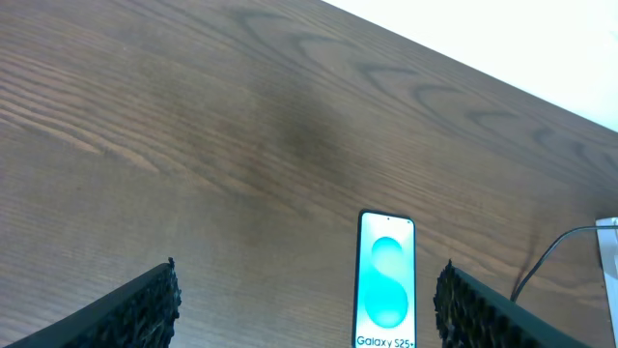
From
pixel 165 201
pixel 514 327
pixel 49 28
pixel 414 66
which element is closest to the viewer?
pixel 514 327

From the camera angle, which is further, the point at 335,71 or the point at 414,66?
the point at 414,66

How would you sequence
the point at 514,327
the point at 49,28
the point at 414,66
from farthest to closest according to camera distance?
the point at 414,66, the point at 49,28, the point at 514,327

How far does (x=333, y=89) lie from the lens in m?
0.445

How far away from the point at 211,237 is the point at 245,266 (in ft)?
0.155

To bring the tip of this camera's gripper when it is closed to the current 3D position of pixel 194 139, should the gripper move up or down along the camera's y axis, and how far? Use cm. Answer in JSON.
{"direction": "up", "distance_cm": 7.4}

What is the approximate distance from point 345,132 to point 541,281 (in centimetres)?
34.9

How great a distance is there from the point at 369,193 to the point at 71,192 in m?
0.328

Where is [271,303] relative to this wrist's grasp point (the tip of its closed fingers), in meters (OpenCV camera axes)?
(-0.041, 0.101, 0.233)

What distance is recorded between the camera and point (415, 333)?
0.360m

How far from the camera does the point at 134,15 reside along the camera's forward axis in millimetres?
393

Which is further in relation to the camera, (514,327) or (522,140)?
(522,140)

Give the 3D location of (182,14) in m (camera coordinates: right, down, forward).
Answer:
(-0.172, -0.212, 0.413)

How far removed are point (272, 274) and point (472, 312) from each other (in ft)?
0.919

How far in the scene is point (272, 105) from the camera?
408 millimetres

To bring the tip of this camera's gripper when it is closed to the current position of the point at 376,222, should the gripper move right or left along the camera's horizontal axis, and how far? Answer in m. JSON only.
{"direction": "right", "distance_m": 0.080}

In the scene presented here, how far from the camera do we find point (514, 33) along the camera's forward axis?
0.477 m

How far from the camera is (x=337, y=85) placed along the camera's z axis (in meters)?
0.450

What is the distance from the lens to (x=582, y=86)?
0.538m

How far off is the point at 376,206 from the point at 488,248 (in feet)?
0.577

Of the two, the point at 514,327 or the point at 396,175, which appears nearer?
the point at 514,327

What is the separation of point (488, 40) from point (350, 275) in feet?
1.406

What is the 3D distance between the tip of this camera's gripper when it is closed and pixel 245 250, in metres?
0.257

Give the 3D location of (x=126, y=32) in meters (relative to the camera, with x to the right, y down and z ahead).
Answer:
(-0.227, -0.175, 0.383)

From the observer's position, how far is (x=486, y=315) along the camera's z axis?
2.95 inches

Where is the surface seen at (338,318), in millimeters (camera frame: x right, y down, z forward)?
(30, 157, 343)

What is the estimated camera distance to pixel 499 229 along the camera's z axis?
449 mm
